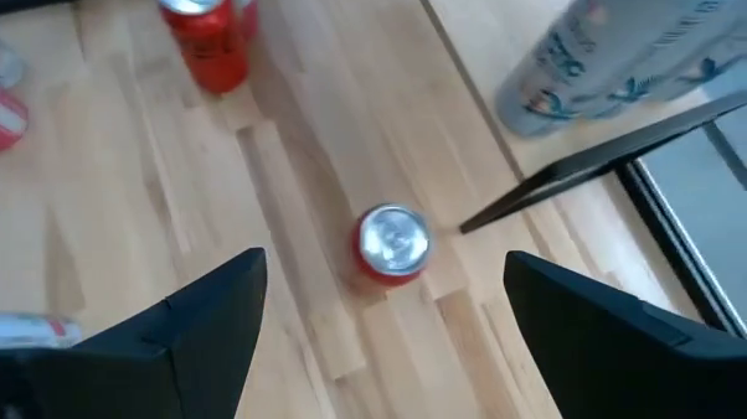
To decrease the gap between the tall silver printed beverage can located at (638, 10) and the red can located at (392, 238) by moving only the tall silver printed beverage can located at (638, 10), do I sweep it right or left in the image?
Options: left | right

left

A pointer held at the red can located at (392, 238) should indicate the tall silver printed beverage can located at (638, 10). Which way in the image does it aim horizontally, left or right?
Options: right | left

right

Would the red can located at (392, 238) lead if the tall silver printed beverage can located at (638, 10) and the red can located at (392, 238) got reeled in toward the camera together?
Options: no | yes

no

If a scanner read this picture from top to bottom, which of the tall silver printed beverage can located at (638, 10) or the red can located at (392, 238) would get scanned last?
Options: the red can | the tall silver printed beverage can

the red can

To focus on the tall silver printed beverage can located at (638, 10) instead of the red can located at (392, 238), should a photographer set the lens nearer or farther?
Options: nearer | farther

nearer

